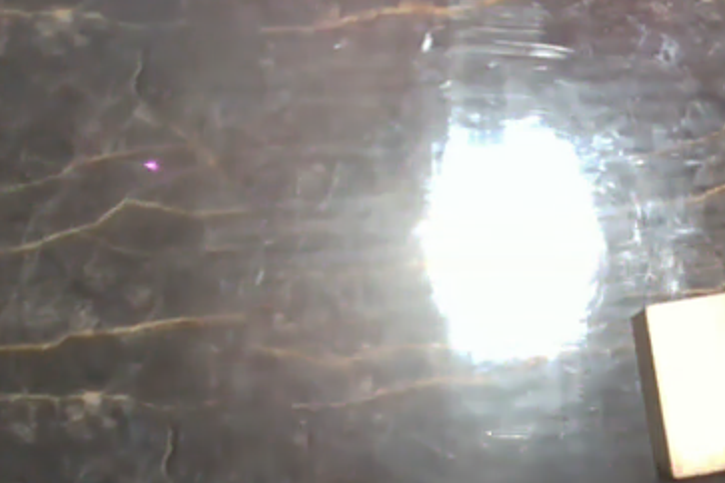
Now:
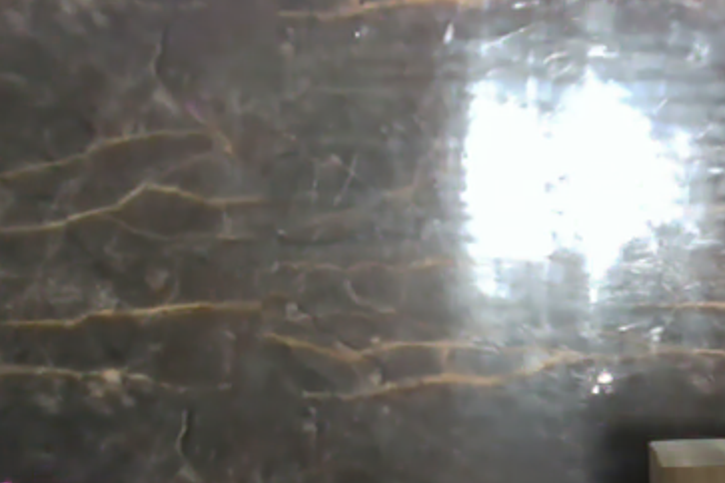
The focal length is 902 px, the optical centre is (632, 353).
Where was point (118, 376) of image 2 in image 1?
[98, 398]
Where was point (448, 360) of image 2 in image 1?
[439, 362]
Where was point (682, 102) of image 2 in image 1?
[654, 100]
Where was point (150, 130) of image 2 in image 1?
[131, 147]
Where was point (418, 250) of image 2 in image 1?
[405, 253]
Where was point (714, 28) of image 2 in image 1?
[679, 30]
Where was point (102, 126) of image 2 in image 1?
[81, 145]
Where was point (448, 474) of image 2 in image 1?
[445, 477]
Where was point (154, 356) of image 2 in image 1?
[136, 375]
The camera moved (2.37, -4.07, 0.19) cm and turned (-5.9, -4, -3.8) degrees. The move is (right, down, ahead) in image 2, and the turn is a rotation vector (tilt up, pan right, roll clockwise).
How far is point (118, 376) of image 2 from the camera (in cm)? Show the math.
Same point in image 1: (98, 398)
Lens distortion: small
Corrected for the turn = (98, 398) rotated by (5.9, 4, 3.8) degrees = (180, 273)
Parallax in y = 273 − 376 = -103 px
Pixels from centre = 273 − 353 = -80 px
Depth = (focal length × move down − pixels from centre × move ahead) / parallax = (902 × (-4.07) − (-80) × 0.19) / (-103) = (-3671.14 − (-15.2)) / (-103) = -3655.94 / (-103) = 35.5 cm
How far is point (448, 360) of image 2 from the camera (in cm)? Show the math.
Same point in image 1: (439, 362)
Lens distortion: small
Corrected for the turn = (439, 362) rotated by (5.9, 4, 3.8) degrees = (506, 259)
Parallax in y = 259 − 360 = -101 px
Pixels from centre = 259 − 353 = -94 px
Depth = (focal length × move down − pixels from centre × move ahead) / parallax = (902 × (-4.07) − (-94) × 0.19) / (-101) = (-3671.14 − (-17.86)) / (-101) = -3653.28 / (-101) = 36.2 cm
